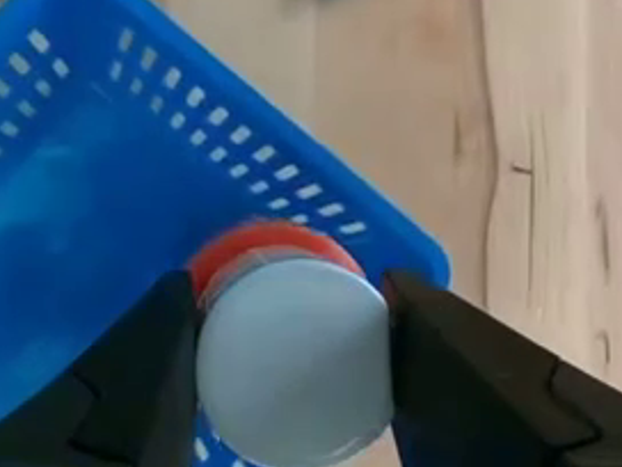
**Could you tell me how far apart the spot at pixel <154, 165> and the spot at pixel <328, 104> really are in inches?**
About 2.2 inches.

**Could you tell me how far apart the spot at pixel <460, 21> and the spot at pixel <394, 399> really are in inches?**
About 6.2 inches.

**Could you tell me how far apart the spot at pixel <37, 342> and the spot at pixel <5, 120> really are in inches?**
About 2.5 inches.

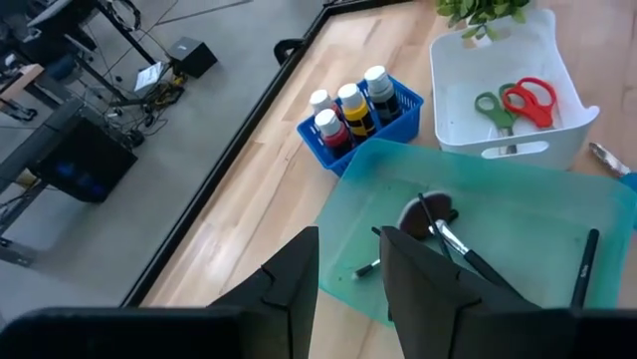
**Could you tell me how far apart the spot at pixel <357, 333> and the spot at pixel <17, 285> really are in inches?**
About 121.1 inches.

**Could you tell me how far apart the spot at pixel <548, 261> and the spot at pixel <95, 146> really are in inches?**
About 112.8 inches.

**Could you tell me how far apart the spot at pixel <41, 300> and the spot at pixel <371, 266> really are in inches?**
About 105.3 inches.

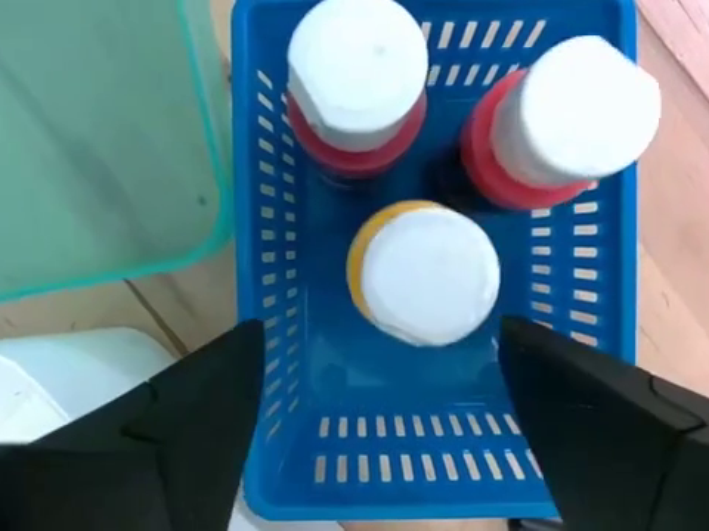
**Could you tell me how far apart the spot at pixel <312, 313> and the spot at pixel <306, 95> really are in inches?**
About 4.5 inches.

**Could you tell me how far apart the spot at pixel <507, 474> and the spot at pixel <573, 491> really are in inches?**
About 2.8 inches.

**Could you tell me how far apart the spot at pixel <554, 397> and the spot at pixel <613, 275> really are in inches?**
About 2.7 inches.

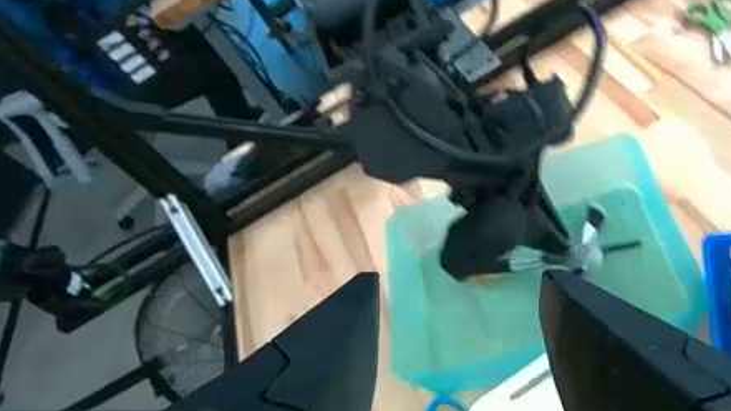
**Could you tell me how far apart the spot at pixel <231, 193> and the spot at pixel <362, 401> really are in inches?**
About 29.3 inches.

**Could you tell me how far apart the spot at pixel <531, 32> and the spot at pixel <697, 151> really are in inches?**
About 11.7 inches.

**Could you tell me how far apart the spot at pixel <77, 219> and the spot at pixel <135, 270> really are in inches?**
About 94.1 inches.

